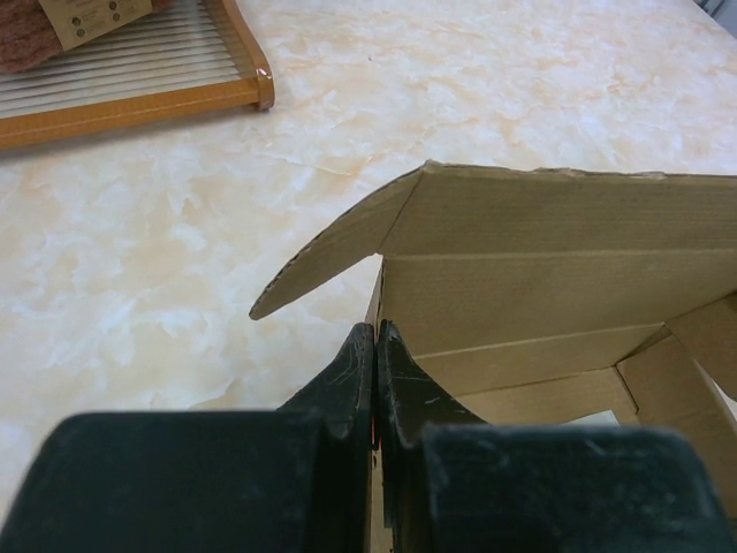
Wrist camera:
> what is distance of point 693,202 to the camera
Tell me briefly.
Maybe 133 millimetres.
> How far does point 460,226 lie from the point of view of this shot? Tell me briefly.
Roughly 127 millimetres.
> Between point 344,381 and point 525,141, how much farther out is the latter? Tell me briefly.
Roughly 287 millimetres farther from the camera.
> What depth would a depth sensor at the camera report for point 133,319? Tell me briefly.
Looks like 248 millimetres.
> Which object lies further away from the lens, point 17,136 or point 341,419? Answer in a sentence.
Point 17,136 is further.
> Distance, point 17,136 to point 460,226? Tell me briefly.
Roughly 292 millimetres.
> how far between point 525,141 and point 344,381
Tell me briefly.
Estimated: 346 millimetres.
> What's the as-the-crow-flies distance from point 693,202 to point 133,319? Answer in a sentence.
I'd say 261 millimetres.
